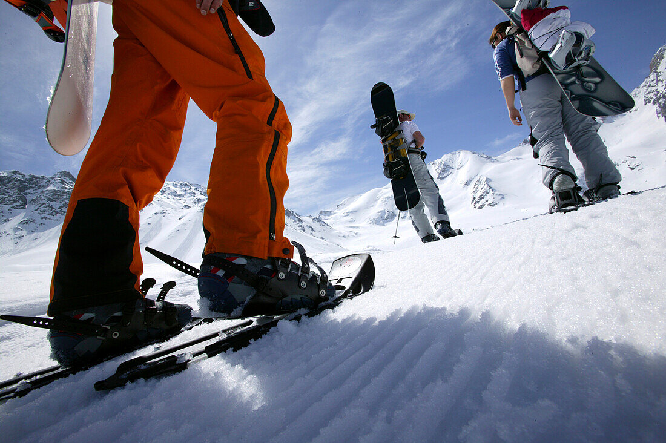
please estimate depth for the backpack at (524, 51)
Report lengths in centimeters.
241.1 cm.
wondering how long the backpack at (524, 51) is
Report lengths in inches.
15.0 in.
